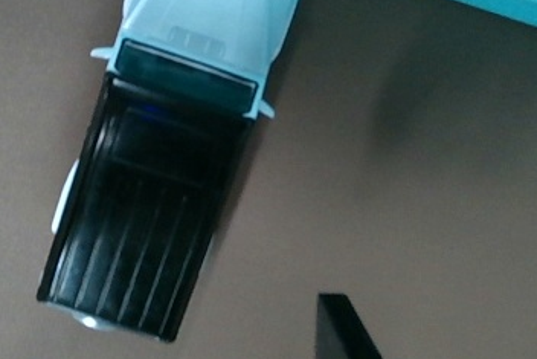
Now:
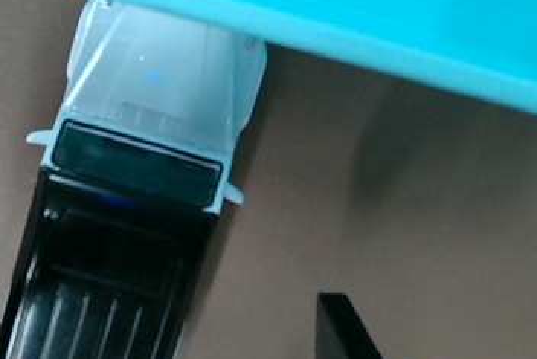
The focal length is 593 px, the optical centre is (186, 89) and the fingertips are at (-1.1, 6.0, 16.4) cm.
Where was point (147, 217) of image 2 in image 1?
[194, 118]
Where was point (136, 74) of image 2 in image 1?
[187, 2]
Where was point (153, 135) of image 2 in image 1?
[199, 55]
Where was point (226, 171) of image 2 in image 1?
[260, 90]
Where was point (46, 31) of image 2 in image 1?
out of view
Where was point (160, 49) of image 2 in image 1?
out of view
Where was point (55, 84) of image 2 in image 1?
[110, 20]
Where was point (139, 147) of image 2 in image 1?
[187, 65]
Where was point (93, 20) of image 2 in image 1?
out of view
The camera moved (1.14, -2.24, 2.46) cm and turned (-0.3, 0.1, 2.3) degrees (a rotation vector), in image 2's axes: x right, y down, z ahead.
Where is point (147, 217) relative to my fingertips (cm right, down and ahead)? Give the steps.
Match in image 1: (194, 118)
Lens distortion: small
With the camera's turn undone = (194, 118) rotated by (0.3, -0.1, -2.3) degrees = (194, 115)
Parallax in y = 115 - 217 = -102 px
Pixels from centre = 115 - 89 = 26 px
Depth = (focal length * move down - pixels from centre * move ahead) / parallax = (593 * (-2.24) - 26 * 2.46) / (-102) = (-1328.32 - 63.96) / (-102) = -1392.28 / (-102) = 13.6 cm
Right of the camera = (x - centre x) * depth / focal length = (147 - 186) * 13.6 / 593 = -0.9 cm
Down from the camera = (y - centre y) * depth / focal length = (217 - 89) * 13.6 / 593 = 2.9 cm
From the fingertips = (right, down, depth) - fingertips = (-0.9, 2.9, 13.6) - (-1.1, 6.0, 16.4) = (0.2, -3.1, -2.8) cm
Would closing now pinch that exact spot? no
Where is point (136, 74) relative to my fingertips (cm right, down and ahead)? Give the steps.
Match in image 1: (187, 2)
Lens distortion: small
With the camera's turn undone = (187, 2) rotated by (0.3, -0.1, -2.3) degrees = (182, -1)
Parallax in y = -1 - 74 = -75 px
Pixels from centre = -1 - 89 = -90 px
Depth = (focal length * move down - pixels from centre * move ahead) / parallax = (593 * (-2.24) - (-90) * 2.46) / (-75) = (-1328.32 - (-221.4)) / (-75) = -1106.92 / (-75) = 14.8 cm
Right of the camera = (x - centre x) * depth / focal length = (136 - 186) * 14.8 / 593 = -1.2 cm
Down from the camera = (y - centre y) * depth / focal length = (74 - 89) * 14.8 / 593 = -0.4 cm
From the fingertips = (right, down, depth) - fingertips = (-1.2, -0.4, 14.8) - (-1.1, 6.0, 16.4) = (-0.1, -6.4, -1.6) cm
Would closing now pinch that exact spot? no
